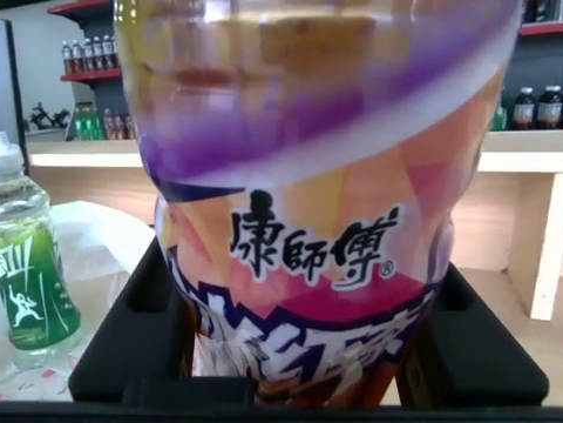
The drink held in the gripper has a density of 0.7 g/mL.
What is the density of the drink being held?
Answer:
0.7 g/mL
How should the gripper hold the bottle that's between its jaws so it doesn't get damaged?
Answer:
Firmly but gently, without crushing it
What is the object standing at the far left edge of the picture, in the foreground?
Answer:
It is a clear plastic bottle with a green label.
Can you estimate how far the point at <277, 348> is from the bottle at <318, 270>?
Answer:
0.8 in
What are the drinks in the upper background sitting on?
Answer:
Shelves along the wall
